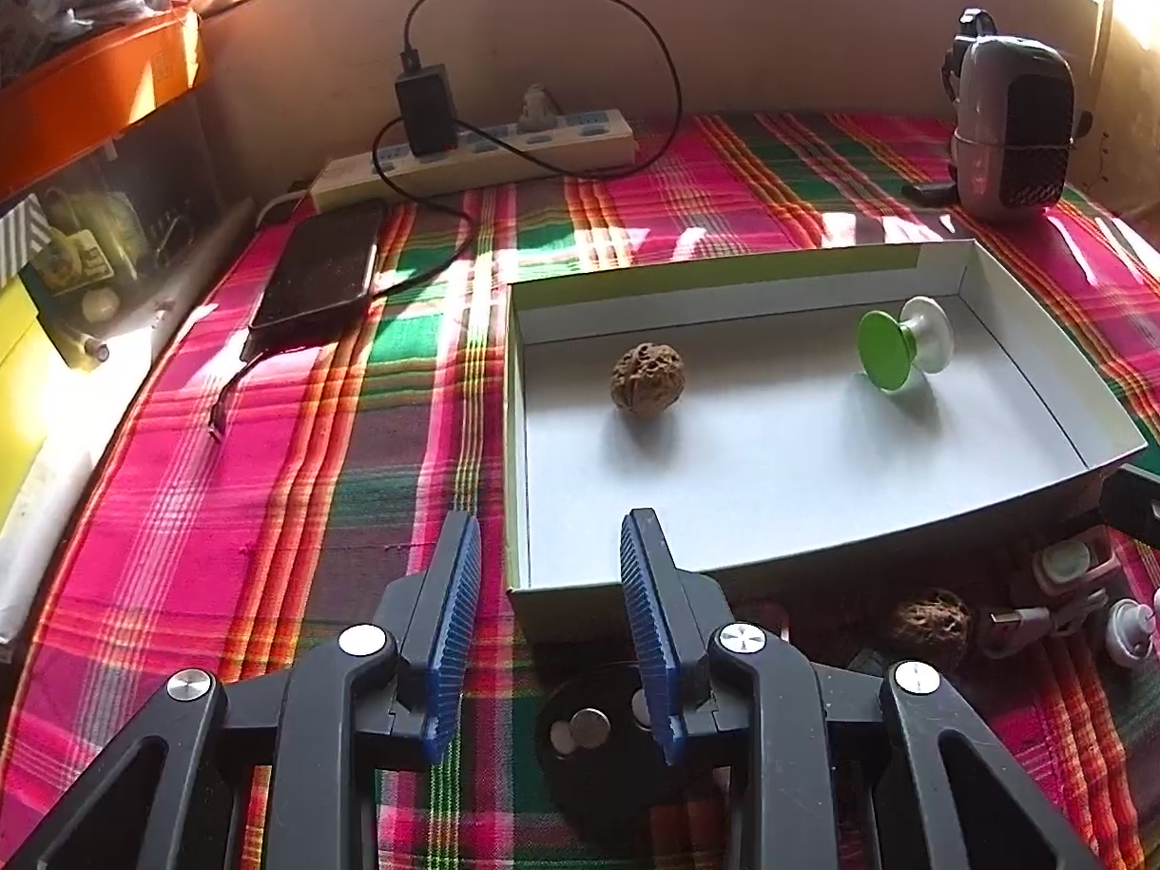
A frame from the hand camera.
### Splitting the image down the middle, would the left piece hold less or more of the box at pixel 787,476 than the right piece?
Less

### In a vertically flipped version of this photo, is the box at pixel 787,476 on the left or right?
Right

